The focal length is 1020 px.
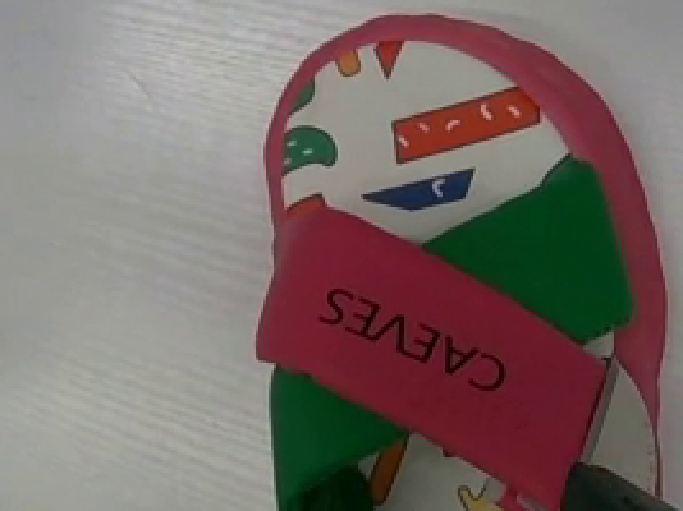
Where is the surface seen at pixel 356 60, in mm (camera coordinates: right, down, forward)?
(4, -55, 296)

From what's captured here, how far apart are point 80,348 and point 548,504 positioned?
19.0 cm

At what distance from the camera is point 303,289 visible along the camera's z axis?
0.25 meters

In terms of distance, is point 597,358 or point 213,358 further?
point 213,358

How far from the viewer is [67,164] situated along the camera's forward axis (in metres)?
0.36

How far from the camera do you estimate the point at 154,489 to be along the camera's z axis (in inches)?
13.87

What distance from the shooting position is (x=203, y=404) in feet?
1.14

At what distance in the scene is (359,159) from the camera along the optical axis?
298 millimetres

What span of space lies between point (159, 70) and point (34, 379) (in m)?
0.12

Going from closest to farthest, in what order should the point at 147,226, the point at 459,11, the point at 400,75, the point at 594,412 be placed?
1. the point at 594,412
2. the point at 400,75
3. the point at 459,11
4. the point at 147,226

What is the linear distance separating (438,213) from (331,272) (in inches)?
2.21

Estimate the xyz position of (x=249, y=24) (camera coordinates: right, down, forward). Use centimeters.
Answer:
(-3.0, -7.5, 34.0)

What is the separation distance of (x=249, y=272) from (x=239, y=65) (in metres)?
0.07

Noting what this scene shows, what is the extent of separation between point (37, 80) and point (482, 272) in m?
0.19

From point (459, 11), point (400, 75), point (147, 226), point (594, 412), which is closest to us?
point (594, 412)

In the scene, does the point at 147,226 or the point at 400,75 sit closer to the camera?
the point at 400,75

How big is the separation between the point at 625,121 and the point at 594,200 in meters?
0.05

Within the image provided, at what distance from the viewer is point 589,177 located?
10.98 inches

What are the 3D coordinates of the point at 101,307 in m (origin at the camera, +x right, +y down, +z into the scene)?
(-0.085, 0.019, 0.356)

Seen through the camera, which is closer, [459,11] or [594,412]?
[594,412]

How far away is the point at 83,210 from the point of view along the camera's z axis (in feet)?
1.17

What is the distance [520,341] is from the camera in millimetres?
246

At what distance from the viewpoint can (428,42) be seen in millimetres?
292
